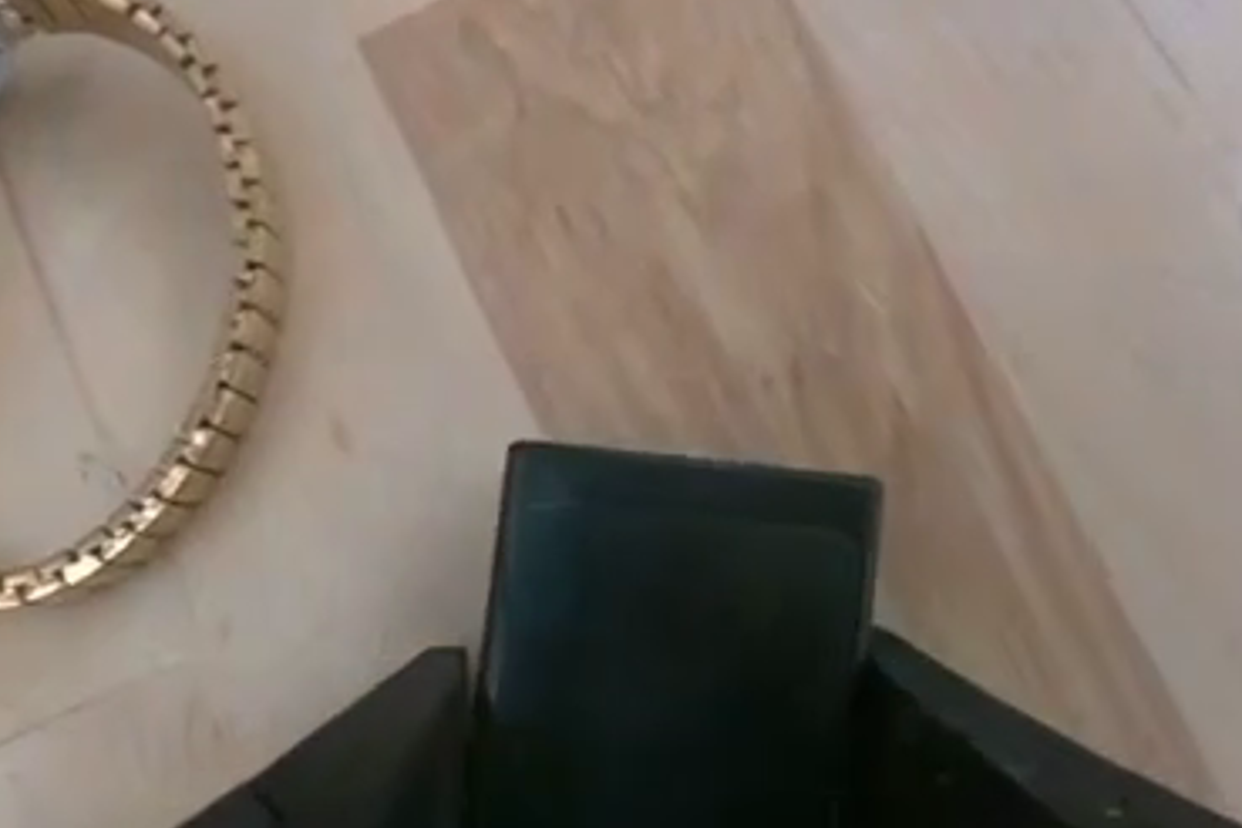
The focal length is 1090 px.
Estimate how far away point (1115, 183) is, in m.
0.113
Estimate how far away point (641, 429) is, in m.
0.113
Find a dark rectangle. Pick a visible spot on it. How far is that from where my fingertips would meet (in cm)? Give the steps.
Where the fingertips would meet: at (660, 686), depth ~ 11.0 cm
Dark rectangle: at (681, 580), depth ~ 9.6 cm
Ahead = object depth - fingertip depth = 9.6 - 11.0 = -1.4 cm
Right of the fingertips ~ 0.1 cm
Down from the fingertips ~ -1.2 cm
Total distance = sqrt(ahead**2 + right**2 + down**2) = sqrt((-1.4)**2 + 0.1**2 + (-1.2)**2) = 1.8 cm
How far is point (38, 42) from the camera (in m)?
0.123
